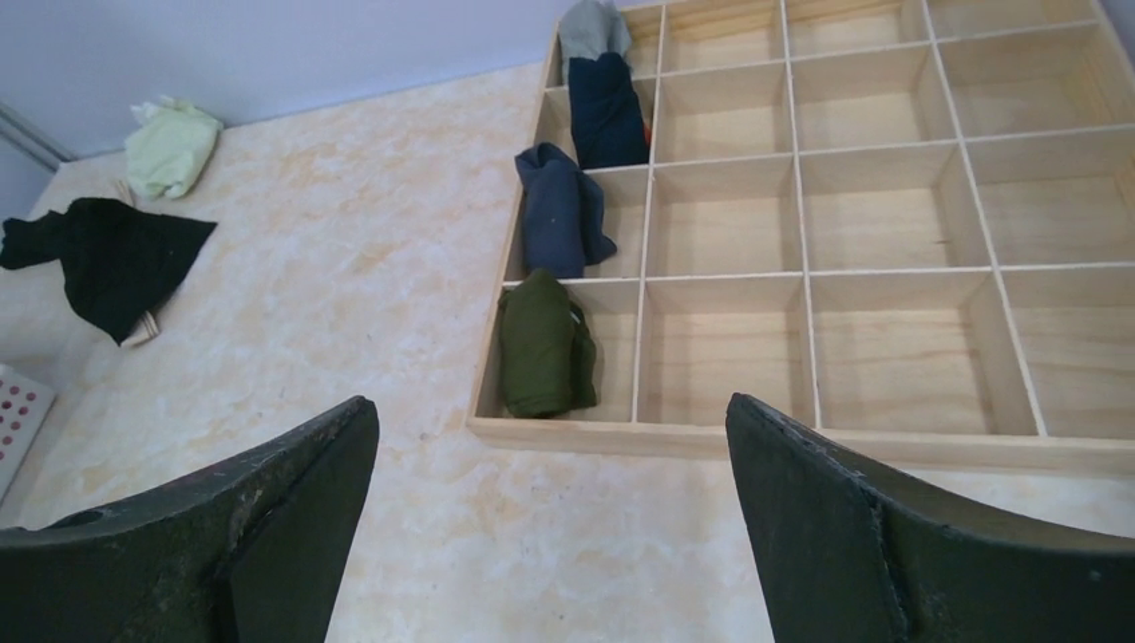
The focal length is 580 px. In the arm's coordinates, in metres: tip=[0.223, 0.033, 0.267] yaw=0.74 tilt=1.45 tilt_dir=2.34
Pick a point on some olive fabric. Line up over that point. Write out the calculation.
Olive fabric: pixel (545, 335)
Where the gripper would land: (664, 577)
Gap right in the picture ~ -0.062 m
Gap up in the picture ~ 0.149 m
Picture right, in the arm's axes = (cos(yaw), sin(yaw)) = (cos(0.74), sin(0.74)) = (0.738, 0.674)
Picture up, in the arm's axes = (-sin(yaw), cos(yaw)) = (-0.674, 0.738)
Move = gap right * picture right + gap up * picture up = -0.062 * (0.738, 0.674) + 0.149 * (-0.674, 0.738) = (-0.146, 0.068) m
Goal = tip + move = (0.223, 0.033) + (-0.146, 0.068) = (0.077, 0.101) m
Length of the move = sqrt((-0.146)**2 + 0.068**2) = 0.161 m
Already lined up (within 0.02 m)? 0.161 >= 0.02, so no
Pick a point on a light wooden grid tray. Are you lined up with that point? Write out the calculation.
Light wooden grid tray: pixel (869, 224)
Where the gripper would land: (664, 577)
Gap right in the picture ~ 0.180 m
Gap up in the picture ~ 0.239 m
Picture right, in the arm's axes = (cos(yaw), sin(yaw)) = (cos(0.74), sin(0.74)) = (0.738, 0.674)
Picture up, in the arm's axes = (-sin(yaw), cos(yaw)) = (-0.674, 0.738)
Move = gap right * picture right + gap up * picture up = 0.180 * (0.738, 0.674) + 0.239 * (-0.674, 0.738) = (-0.028, 0.298) m
Goal = tip + move = (0.223, 0.033) + (-0.028, 0.298) = (0.195, 0.331) m
Length of the move = sqrt((-0.028)**2 + 0.298**2) = 0.299 m
Lined up (within 0.02 m)? 0.299 >= 0.02, so no
